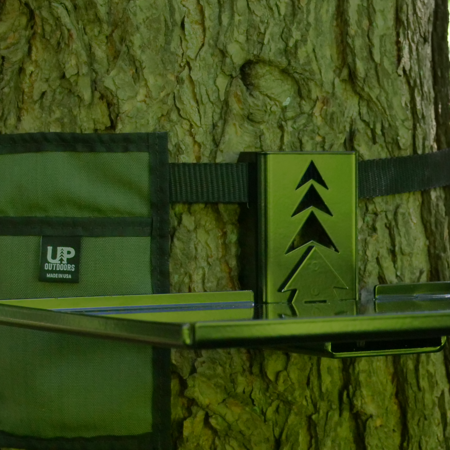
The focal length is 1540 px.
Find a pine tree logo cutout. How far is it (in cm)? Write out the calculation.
Pixel: (313, 262)
Edge pixels: (311, 160), (313, 312)
Apparent span = sqrt((313 - 311)**2 + (312 - 160)**2) = 152 px
Real span ~ 12.1 cm
Depth = focal length * real span / apparent span = 1540 * 12.1 / 152 = 122.6 cm
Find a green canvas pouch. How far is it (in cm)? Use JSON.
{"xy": [71, 253], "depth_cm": 121.2}
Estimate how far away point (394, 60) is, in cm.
129.4
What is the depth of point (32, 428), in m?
1.22
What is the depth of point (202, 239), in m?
1.23
